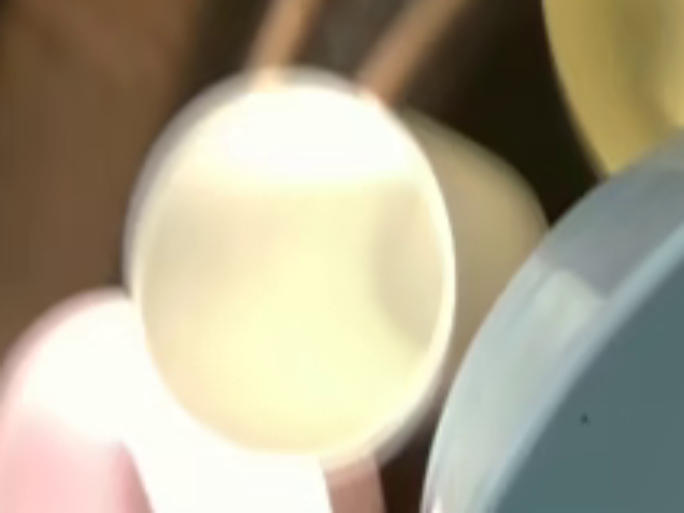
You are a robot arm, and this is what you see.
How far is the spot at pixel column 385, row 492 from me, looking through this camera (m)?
Approximately 0.287 metres.
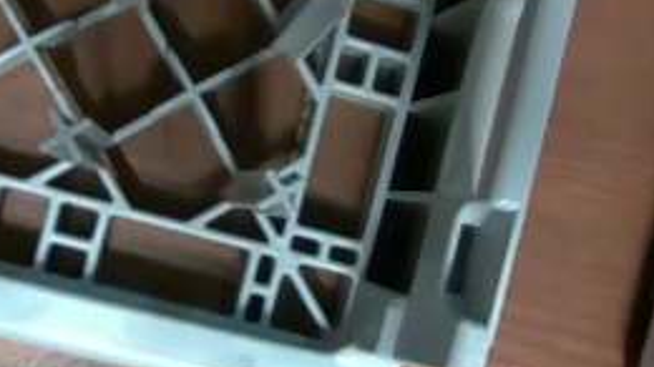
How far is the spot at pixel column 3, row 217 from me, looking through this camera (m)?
Approximately 0.268 metres.
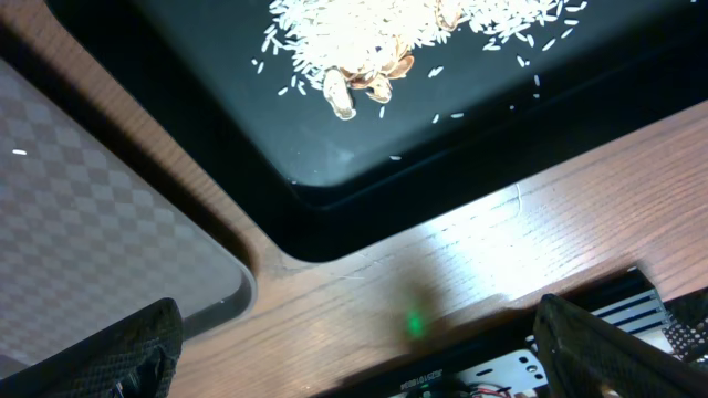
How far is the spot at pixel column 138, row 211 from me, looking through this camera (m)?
Approximately 0.242 metres.
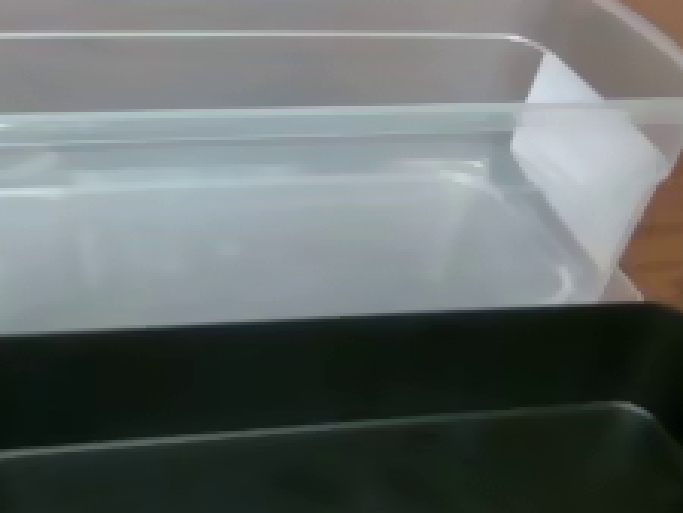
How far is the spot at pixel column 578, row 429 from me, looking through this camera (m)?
Approximately 0.359 metres.
